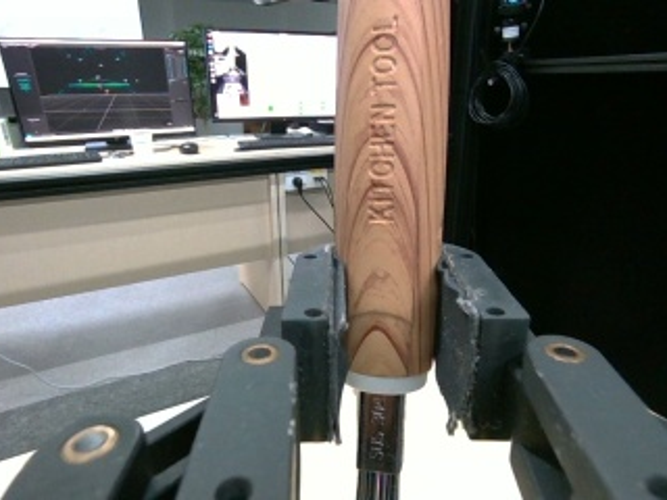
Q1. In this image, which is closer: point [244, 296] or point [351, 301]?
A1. point [351, 301]

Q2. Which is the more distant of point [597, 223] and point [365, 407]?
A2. point [597, 223]

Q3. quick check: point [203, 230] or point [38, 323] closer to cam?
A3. point [203, 230]

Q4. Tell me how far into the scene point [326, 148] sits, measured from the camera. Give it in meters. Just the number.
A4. 1.65

